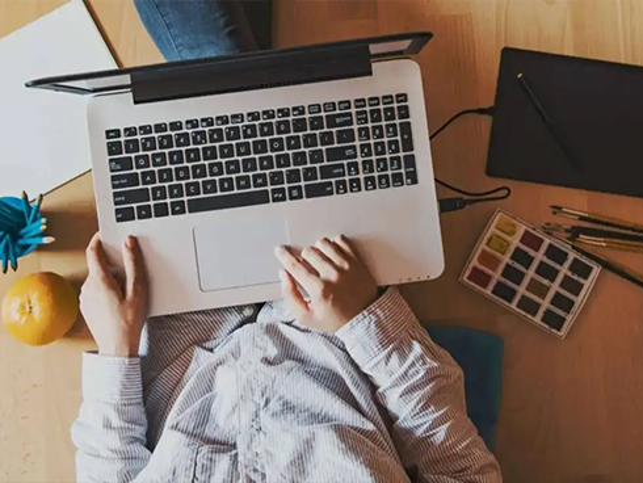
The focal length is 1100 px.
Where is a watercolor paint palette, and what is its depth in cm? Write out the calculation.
Location: (530, 273)
Opposite edges: (478, 242), (583, 305)
Apparent size = √((583 - 478)² + (305 - 242)²) = 122 px
Actual size ≈ 15.1 cm
Distance from the camera = focal length · actual size / apparent size = 1100 · 15.1 / 122 = 136.1 cm
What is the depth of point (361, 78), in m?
1.244
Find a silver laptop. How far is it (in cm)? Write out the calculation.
Location: (264, 167)
Opposite edges: (95, 175), (429, 155)
Apparent size = √((429 - 95)² + (175 - 155)²) = 335 px
Actual size ≈ 37.9 cm
Distance from the camera = focal length · actual size / apparent size = 1100 · 37.9 / 335 = 124.4 cm
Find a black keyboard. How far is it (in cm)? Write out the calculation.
Location: (260, 156)
Opposite edges: (113, 175), (412, 138)
Apparent size = √((412 - 113)² + (175 - 138)²) = 301 px
Actual size ≈ 34.1 cm
Distance from the camera = focal length · actual size / apparent size = 1100 · 34.1 / 301 = 124.6 cm
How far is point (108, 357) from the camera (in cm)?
126.6
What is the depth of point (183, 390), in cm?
127.6
